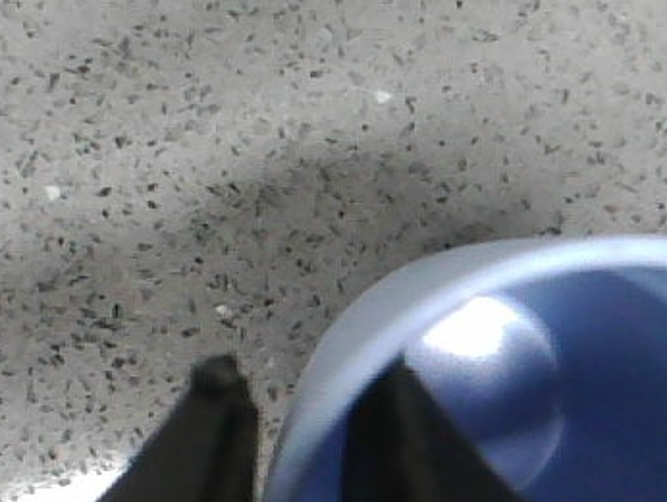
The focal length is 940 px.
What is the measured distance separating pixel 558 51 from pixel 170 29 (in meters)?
0.08

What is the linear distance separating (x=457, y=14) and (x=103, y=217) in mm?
87

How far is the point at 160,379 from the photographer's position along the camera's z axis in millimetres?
195

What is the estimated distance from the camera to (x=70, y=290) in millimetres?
194

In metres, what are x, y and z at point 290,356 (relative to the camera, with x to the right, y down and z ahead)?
(-0.009, 0.022, 0.197)

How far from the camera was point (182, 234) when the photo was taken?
0.20 meters

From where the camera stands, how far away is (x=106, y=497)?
87 millimetres

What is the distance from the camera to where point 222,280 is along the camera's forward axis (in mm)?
197

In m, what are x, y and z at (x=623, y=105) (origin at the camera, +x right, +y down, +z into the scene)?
(0.063, -0.031, 0.205)

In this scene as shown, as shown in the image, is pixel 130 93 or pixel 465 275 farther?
pixel 130 93

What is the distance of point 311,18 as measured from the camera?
0.20m

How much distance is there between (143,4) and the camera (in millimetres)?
197

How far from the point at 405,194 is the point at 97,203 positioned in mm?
65

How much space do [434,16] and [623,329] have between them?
7.8 centimetres

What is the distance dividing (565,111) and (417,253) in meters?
0.04

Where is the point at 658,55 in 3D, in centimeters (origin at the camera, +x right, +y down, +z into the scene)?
(7.0, -4.2, 20.6)

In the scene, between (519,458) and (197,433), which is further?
(519,458)

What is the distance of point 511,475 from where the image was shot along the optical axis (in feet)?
0.65

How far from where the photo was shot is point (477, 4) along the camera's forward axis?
20.3 cm

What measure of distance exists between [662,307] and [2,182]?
129 mm

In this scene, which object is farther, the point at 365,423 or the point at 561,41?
the point at 561,41
